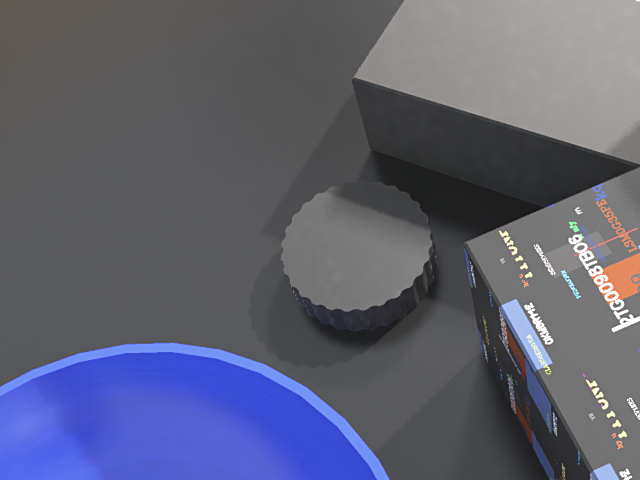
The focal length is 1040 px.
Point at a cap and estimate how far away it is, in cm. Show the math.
Pixel: (359, 255)
Opposite edges: (286, 276), (432, 235)
Size in pixels = √((432 − 286)² + (276 − 235)²) = 152 px
Real size ≈ 5.3 cm
Depth = focal length × real size / size in pixels = 1040 × 5.3 / 152 = 36.3 cm
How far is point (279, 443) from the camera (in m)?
0.318
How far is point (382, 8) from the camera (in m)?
0.441
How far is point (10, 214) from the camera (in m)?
0.422
